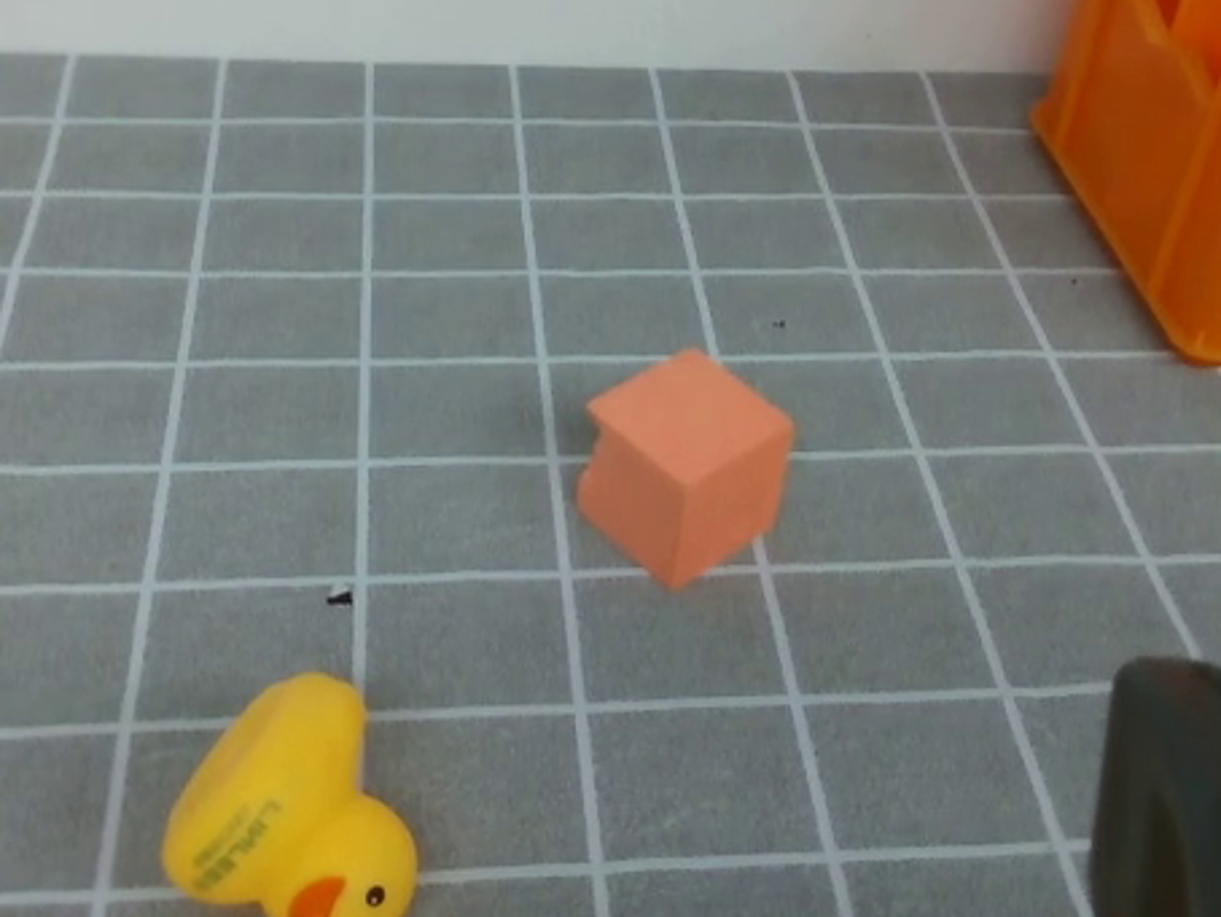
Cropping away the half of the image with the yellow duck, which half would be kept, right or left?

Right.

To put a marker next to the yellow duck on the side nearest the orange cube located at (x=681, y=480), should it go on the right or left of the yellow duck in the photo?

Right.

